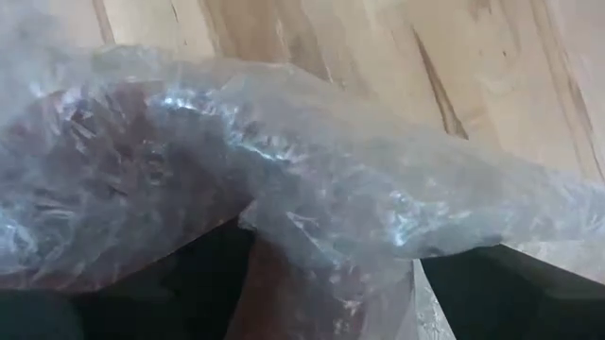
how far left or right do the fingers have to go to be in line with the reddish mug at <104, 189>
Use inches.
Left: 3.3 in
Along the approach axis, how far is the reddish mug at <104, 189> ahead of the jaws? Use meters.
0.006 m
